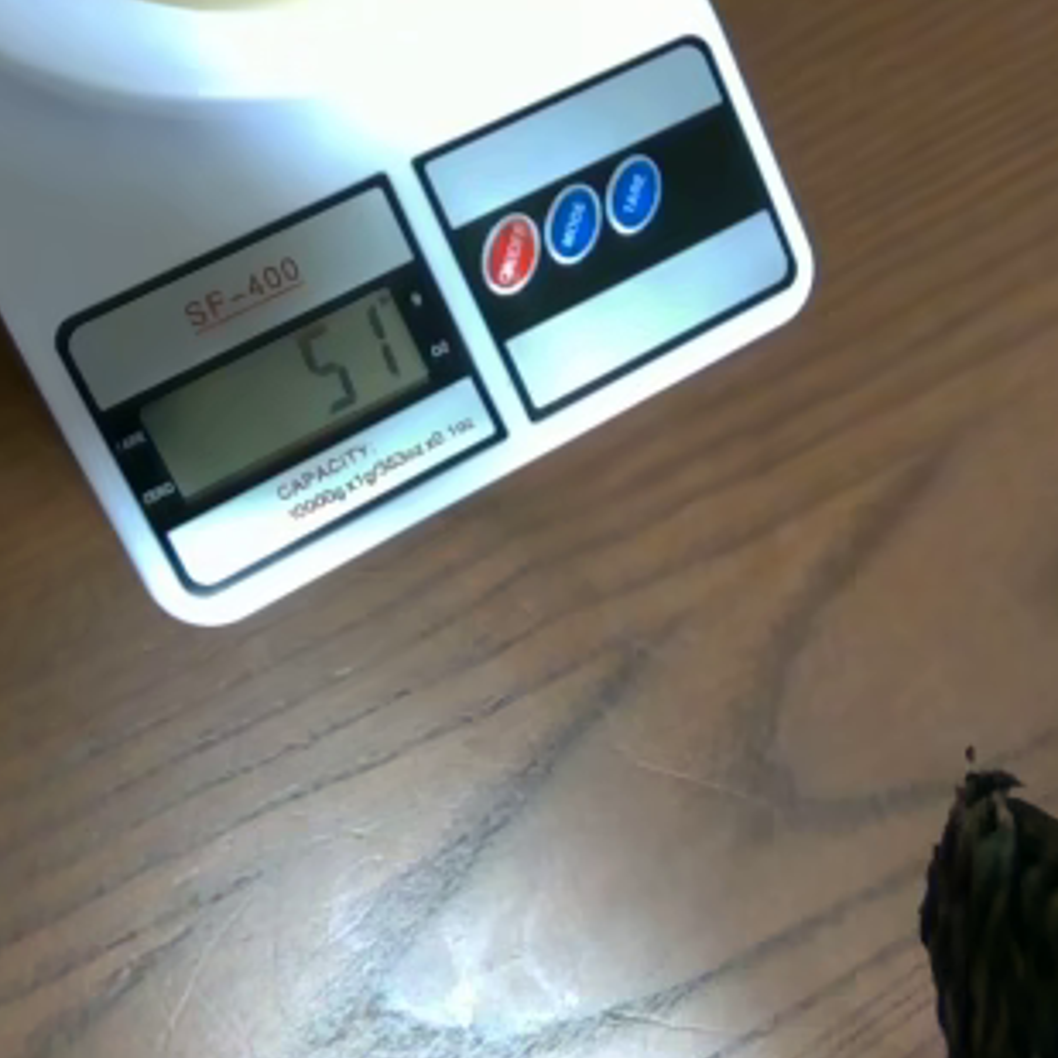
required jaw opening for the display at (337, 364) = 20mm
